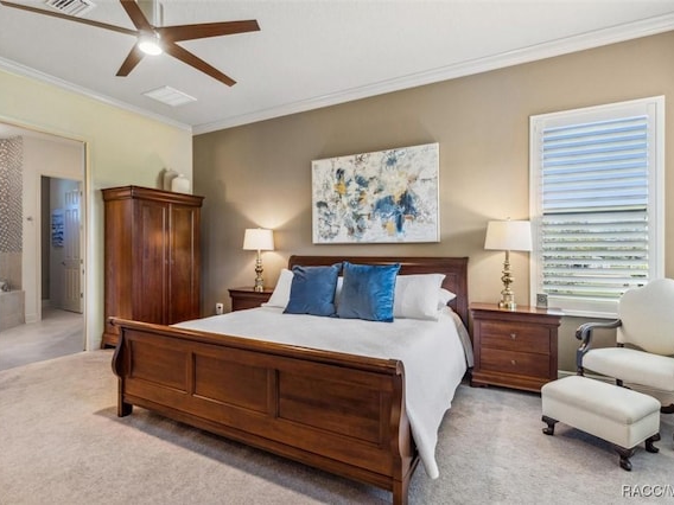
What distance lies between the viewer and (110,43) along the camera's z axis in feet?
10.6

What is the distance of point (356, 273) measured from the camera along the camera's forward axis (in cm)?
330

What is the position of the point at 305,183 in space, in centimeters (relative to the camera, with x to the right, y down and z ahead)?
(-39, -87, 461)

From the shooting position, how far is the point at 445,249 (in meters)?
3.80

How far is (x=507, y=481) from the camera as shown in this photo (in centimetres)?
195

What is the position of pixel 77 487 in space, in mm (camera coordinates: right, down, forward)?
(-1321, 1200, 1864)

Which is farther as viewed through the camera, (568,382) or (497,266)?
(497,266)

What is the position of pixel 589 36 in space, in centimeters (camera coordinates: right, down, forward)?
(210, -181, 313)

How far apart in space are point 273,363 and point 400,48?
9.56 feet

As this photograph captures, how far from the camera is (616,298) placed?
10.3ft

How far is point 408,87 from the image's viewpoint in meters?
3.93

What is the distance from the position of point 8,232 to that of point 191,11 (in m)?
5.51

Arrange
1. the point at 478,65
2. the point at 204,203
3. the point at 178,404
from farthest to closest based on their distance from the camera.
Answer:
the point at 204,203 → the point at 478,65 → the point at 178,404

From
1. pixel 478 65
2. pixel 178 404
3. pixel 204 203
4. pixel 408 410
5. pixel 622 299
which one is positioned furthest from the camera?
pixel 204 203

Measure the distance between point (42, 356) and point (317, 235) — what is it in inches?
134

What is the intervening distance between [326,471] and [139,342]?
1.61 metres

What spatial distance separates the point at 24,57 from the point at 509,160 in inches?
185

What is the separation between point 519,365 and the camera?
3.11 m

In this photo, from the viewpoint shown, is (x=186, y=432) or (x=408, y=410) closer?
(x=408, y=410)

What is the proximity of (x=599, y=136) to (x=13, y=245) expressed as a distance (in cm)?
807

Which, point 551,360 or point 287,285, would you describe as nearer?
point 551,360

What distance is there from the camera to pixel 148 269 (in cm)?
439

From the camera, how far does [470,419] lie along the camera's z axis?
8.77ft
